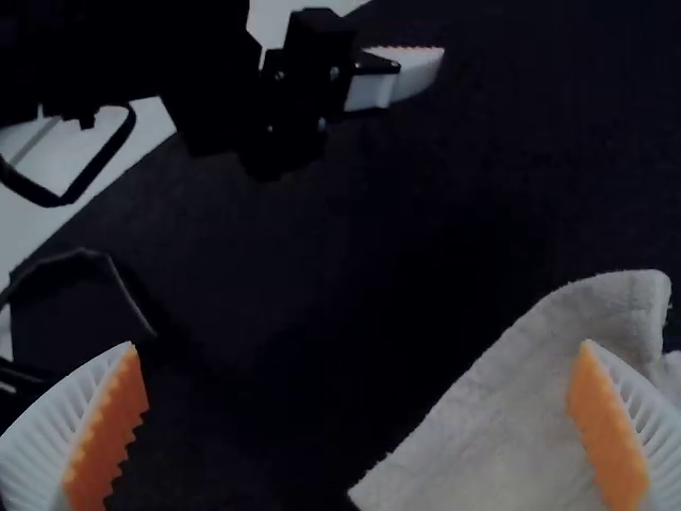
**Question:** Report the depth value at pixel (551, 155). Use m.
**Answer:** 0.281 m from the camera.

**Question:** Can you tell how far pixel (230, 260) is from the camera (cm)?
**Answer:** I'd say 34.1 cm.

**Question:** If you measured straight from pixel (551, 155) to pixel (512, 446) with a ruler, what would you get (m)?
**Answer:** Roughly 0.152 m.

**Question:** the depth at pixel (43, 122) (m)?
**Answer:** Somewhere near 0.558 m.

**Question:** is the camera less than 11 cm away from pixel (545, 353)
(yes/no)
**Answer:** No.

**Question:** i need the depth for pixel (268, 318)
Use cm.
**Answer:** Pixel (268, 318) sits about 31.2 cm away.

